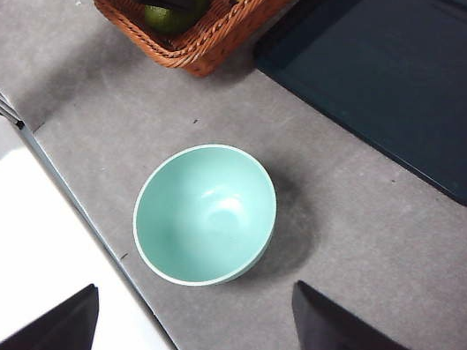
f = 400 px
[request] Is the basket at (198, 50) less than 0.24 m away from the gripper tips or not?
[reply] No.
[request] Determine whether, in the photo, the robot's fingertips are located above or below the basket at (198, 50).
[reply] Below.
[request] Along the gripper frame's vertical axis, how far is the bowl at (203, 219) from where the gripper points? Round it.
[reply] 8 cm down.
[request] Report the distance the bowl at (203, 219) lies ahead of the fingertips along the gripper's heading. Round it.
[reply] Around 24 cm.
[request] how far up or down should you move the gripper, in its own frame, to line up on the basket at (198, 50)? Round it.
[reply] 7 cm up.
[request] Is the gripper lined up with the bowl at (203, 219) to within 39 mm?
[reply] No.
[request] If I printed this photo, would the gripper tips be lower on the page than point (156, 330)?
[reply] No.
